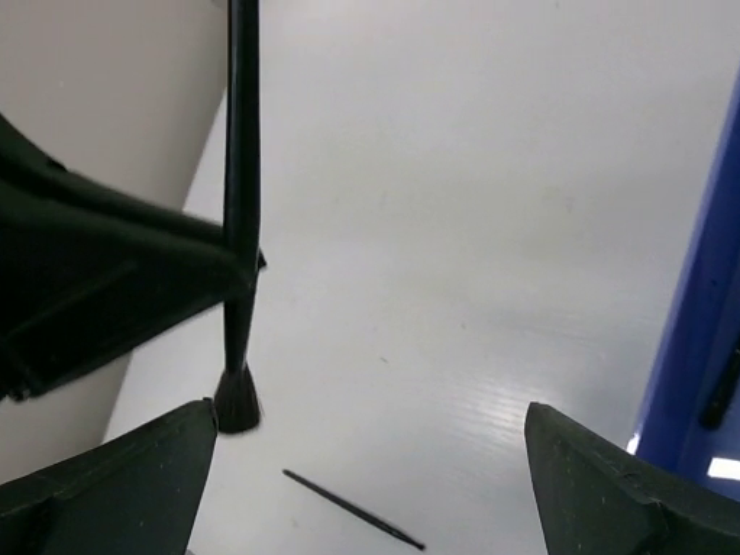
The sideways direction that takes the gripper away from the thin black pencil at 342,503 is right.
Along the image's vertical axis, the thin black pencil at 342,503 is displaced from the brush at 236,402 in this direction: down.
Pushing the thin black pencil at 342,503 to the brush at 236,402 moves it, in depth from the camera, closer
